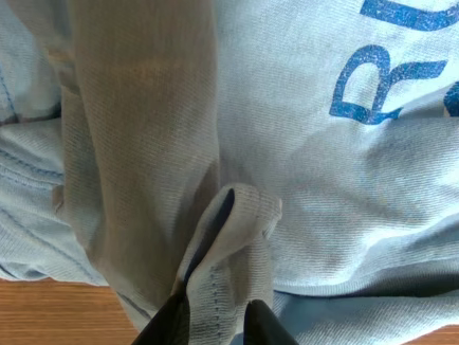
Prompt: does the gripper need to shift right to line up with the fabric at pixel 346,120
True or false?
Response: True

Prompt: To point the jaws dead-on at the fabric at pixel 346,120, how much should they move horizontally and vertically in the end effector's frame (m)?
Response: Move 0.049 m right and 0.039 m up.

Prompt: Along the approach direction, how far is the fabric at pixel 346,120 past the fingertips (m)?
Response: About 0.058 m along the axis.

